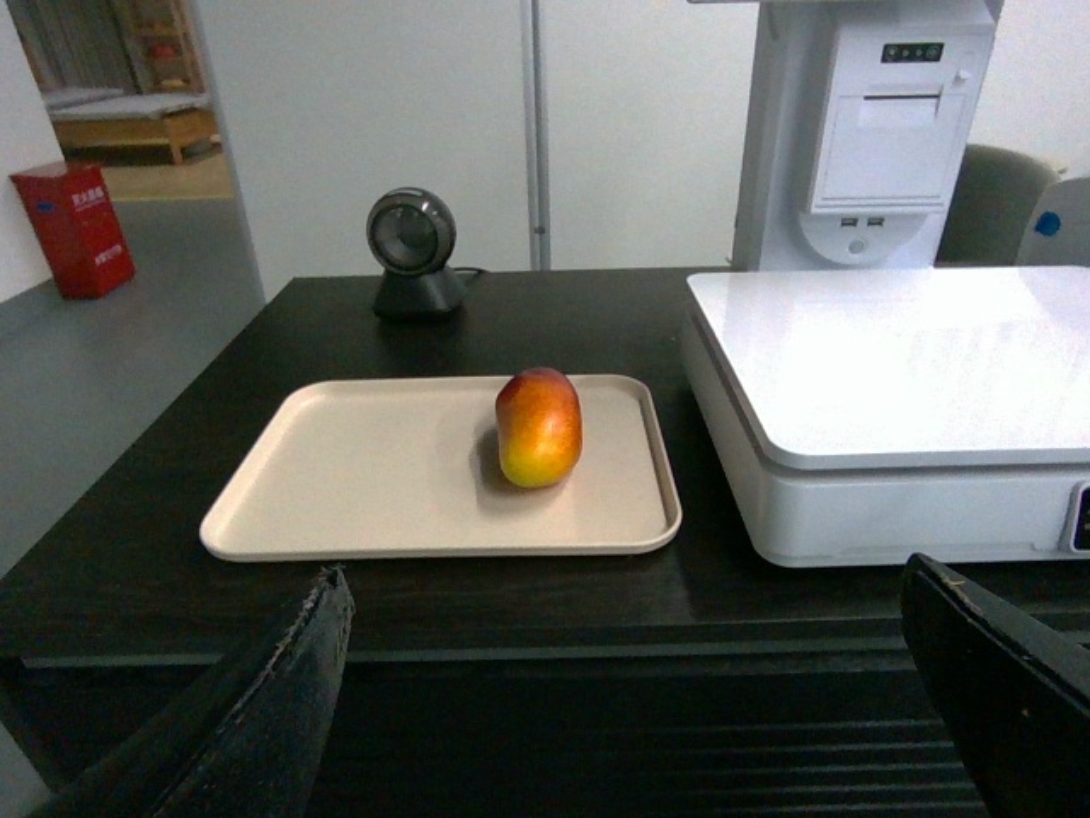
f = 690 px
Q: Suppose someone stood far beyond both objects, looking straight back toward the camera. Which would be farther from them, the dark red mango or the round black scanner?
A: the dark red mango
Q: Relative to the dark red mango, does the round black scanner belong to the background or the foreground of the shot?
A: the background
